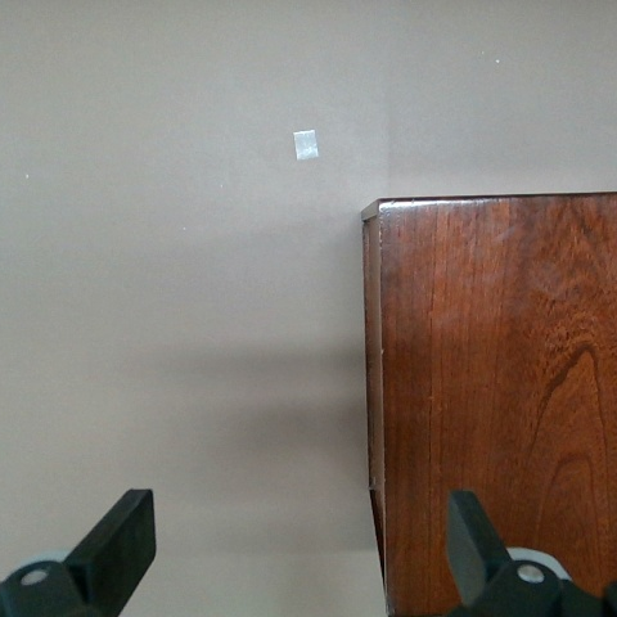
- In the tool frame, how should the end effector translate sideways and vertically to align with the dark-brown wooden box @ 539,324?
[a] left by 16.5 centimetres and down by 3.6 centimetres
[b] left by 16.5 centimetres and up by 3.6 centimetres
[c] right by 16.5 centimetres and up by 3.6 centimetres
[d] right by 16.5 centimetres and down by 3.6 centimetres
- [c]
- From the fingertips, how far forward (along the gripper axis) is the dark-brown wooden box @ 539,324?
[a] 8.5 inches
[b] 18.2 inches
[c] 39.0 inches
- [a]
